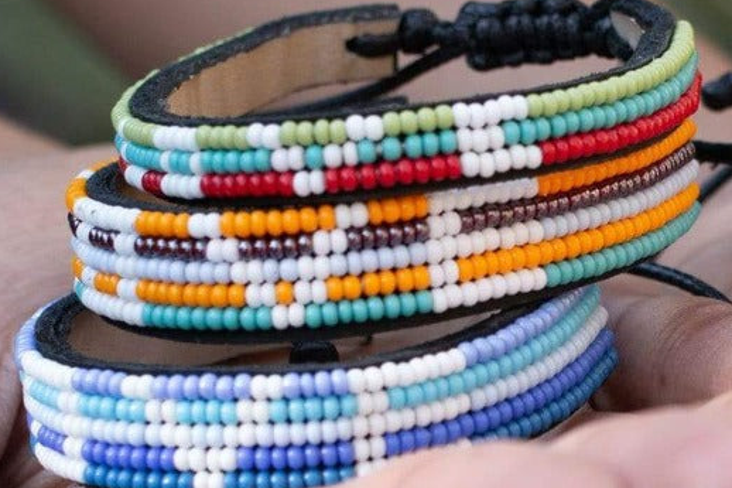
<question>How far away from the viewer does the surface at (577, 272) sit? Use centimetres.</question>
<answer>28.2 centimetres</answer>
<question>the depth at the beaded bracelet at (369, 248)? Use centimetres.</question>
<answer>27.4 centimetres</answer>
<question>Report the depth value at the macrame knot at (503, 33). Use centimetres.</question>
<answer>30.8 centimetres</answer>
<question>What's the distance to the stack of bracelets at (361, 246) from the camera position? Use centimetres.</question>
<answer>27.4 centimetres</answer>
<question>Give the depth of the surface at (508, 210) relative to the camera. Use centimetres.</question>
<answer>27.8 centimetres</answer>
